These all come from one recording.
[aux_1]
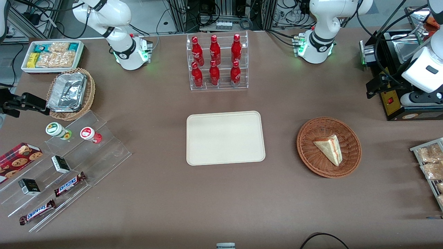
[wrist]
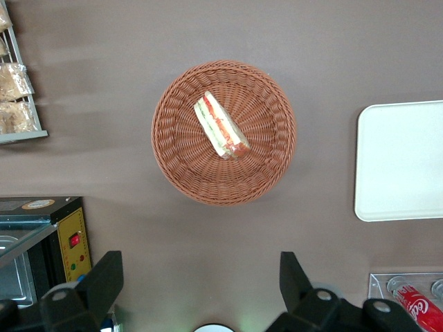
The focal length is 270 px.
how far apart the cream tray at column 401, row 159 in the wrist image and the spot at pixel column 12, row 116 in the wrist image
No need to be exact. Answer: 840 millimetres.
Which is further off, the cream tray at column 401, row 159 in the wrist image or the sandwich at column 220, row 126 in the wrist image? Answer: The cream tray.
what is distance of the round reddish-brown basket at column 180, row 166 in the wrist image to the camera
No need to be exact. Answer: 594 millimetres.
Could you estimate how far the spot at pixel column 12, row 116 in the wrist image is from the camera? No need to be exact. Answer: 553 millimetres.
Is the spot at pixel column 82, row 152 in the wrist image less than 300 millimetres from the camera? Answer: No.
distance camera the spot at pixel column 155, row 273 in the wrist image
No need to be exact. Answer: 679 millimetres.
